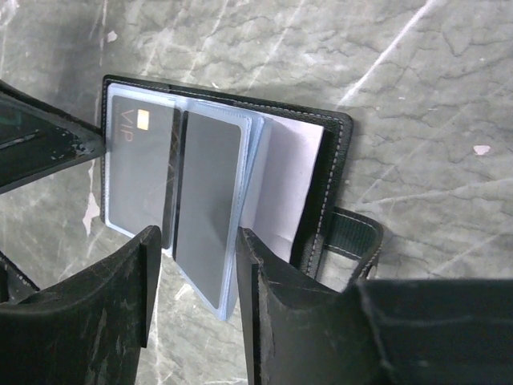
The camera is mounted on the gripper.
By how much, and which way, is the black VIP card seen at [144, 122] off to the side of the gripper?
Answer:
left by 3.3 cm
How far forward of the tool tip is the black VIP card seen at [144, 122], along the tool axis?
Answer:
about 7.7 cm
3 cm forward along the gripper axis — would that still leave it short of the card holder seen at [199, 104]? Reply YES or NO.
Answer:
YES
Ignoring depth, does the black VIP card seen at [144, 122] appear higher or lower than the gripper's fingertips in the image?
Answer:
higher
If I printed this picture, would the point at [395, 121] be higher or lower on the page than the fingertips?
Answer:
higher
